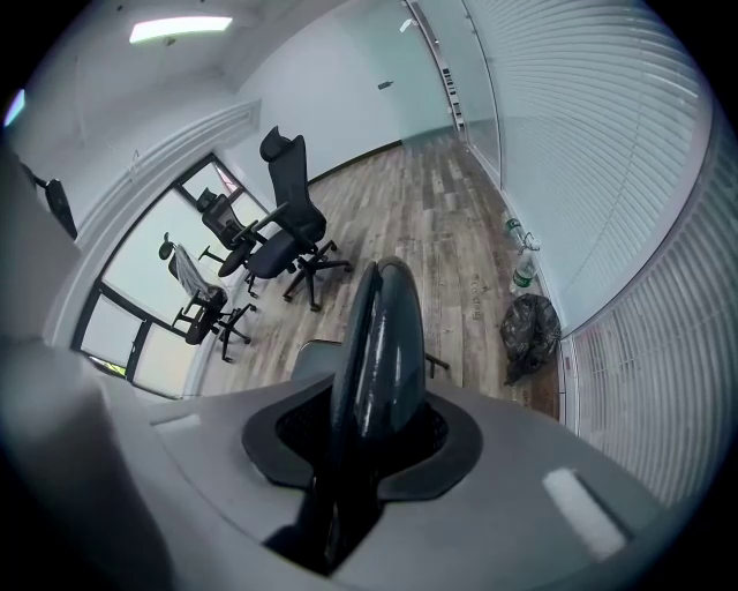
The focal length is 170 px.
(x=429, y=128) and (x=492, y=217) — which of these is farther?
(x=429, y=128)

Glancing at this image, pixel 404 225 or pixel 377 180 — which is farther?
pixel 377 180

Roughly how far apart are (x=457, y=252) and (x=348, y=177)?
71.24 inches

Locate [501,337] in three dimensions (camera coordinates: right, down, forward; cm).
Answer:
(63.9, 24.4, 68.1)

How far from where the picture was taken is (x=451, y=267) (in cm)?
96.4

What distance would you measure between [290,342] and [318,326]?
0.252 meters

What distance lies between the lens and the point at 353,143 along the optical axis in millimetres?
2340

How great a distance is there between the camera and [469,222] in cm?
106.2

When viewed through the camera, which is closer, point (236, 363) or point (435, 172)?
point (236, 363)

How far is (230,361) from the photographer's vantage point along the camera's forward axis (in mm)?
1234

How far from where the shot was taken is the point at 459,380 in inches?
26.61

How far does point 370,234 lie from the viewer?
1338 millimetres

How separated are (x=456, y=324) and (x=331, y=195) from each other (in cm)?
192.7

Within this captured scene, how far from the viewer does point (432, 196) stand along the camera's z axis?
4.299 feet

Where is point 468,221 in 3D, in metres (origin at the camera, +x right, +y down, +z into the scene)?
(0.721, -0.454, 1.071)

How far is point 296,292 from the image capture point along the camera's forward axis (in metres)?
1.324

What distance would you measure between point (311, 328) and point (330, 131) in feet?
9.585
